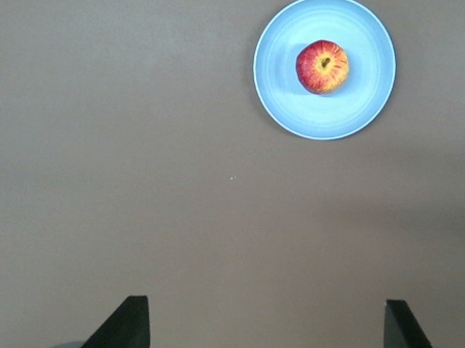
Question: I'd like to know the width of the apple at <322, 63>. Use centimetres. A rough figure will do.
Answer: 7 centimetres.

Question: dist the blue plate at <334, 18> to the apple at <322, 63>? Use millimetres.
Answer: 92 millimetres.

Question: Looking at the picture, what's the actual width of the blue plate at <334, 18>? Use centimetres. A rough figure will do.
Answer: 20 centimetres.

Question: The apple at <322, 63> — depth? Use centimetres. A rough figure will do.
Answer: 51 centimetres.

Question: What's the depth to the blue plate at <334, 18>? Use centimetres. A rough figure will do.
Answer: 56 centimetres.

